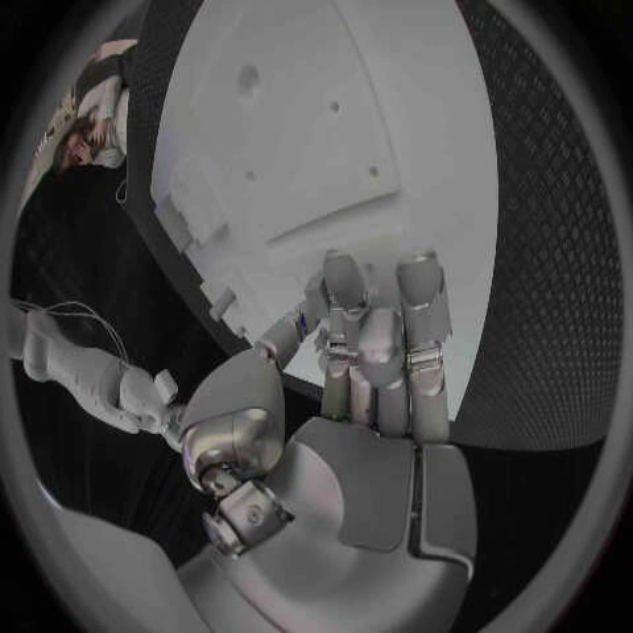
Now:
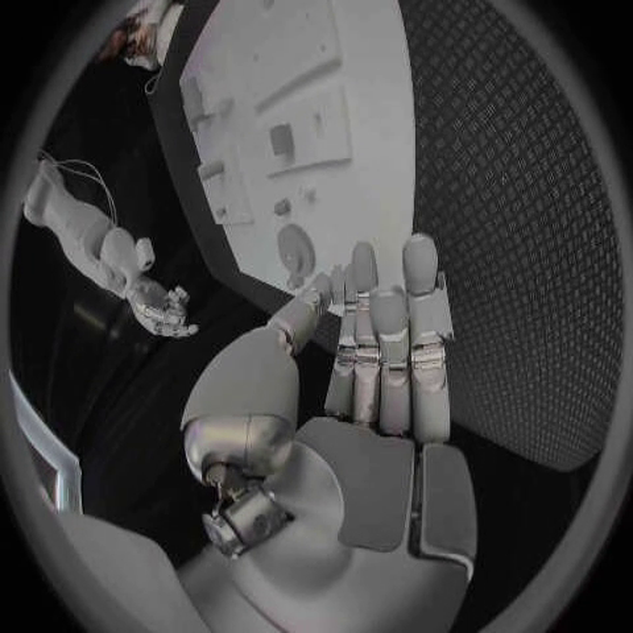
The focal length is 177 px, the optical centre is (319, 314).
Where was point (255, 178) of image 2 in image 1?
[278, 306]
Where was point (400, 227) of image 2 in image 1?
[462, 353]
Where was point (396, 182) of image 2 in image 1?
[463, 322]
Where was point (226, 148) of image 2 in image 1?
[231, 276]
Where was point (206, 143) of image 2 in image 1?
[202, 261]
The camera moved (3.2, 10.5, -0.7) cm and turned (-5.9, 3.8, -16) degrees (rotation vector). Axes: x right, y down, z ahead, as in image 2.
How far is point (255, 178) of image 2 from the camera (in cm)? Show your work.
Same point in image 1: (278, 306)
Lens distortion: too large to triangulate
Estimated depth ~ 20.4 cm
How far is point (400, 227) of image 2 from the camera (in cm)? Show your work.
Same point in image 1: (462, 353)
Lens distortion: too large to triangulate
Estimated depth ~ 13.6 cm
